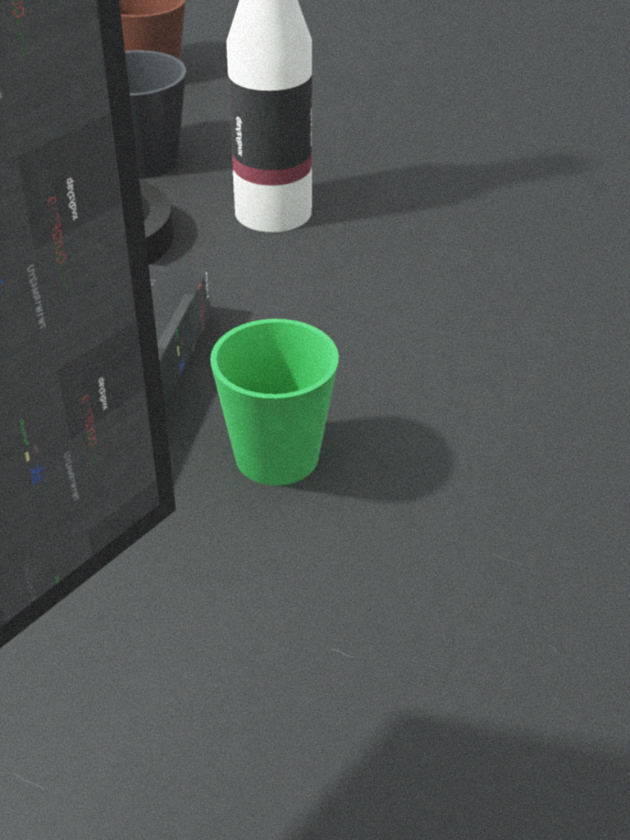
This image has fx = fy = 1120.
100 cm: is the cup seen at (280, 421) farther than that from the camera? (Y/N)
N

70 cm: is pixel (59, 322) farther than that from the camera? (Y/N)
N

150 cm: is pixel (257, 401) farther than that from the camera? (Y/N)
N

30 cm: is pixel (185, 764) farther than that from the camera? (Y/N)
Y

140 cm: is pixel (559, 171) farther than that from the camera? (Y/N)
N

50 cm: is pixel (235, 65) farther than that from the camera? (Y/N)
Y

Relative to the camera, is pixel (396, 242) farther off than pixel (385, 413)? (Y/N)
Y

Measure how far the cup seen at (280, 421) and pixel (559, 171) are from each other. (Unit: cm) Leave out the unit.
44.3

